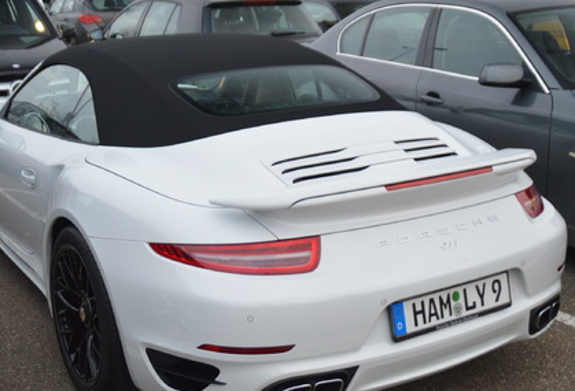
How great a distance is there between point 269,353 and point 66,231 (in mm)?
1070

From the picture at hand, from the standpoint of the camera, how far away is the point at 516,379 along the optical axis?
334 cm

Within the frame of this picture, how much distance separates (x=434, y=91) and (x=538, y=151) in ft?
3.24

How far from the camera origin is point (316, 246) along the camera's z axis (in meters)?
2.55

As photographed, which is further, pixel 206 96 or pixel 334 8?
pixel 334 8

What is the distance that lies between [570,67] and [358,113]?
194 centimetres

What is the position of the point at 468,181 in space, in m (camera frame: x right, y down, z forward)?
(0.63, -0.05, 2.81)

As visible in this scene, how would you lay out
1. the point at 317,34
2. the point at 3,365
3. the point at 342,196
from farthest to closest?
the point at 317,34, the point at 3,365, the point at 342,196

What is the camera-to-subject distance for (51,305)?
11.2ft

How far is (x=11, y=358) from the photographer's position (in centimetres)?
363

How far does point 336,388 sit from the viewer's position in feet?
8.50

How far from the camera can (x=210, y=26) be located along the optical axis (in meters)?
7.93

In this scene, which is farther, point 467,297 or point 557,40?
point 557,40

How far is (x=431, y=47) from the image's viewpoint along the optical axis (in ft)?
18.0

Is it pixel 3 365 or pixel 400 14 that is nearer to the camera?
pixel 3 365

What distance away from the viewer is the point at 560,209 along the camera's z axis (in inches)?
175

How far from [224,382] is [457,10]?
11.9 feet

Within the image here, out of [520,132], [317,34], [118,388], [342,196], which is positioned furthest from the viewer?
[317,34]

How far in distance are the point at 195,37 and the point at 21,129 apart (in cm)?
101

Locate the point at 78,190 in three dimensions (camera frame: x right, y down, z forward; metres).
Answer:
(-0.81, -0.02, 3.10)

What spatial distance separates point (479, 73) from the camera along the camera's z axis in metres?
5.10

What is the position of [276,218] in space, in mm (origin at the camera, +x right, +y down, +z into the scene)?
(-35, 74, 2560)

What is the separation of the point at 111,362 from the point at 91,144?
955mm
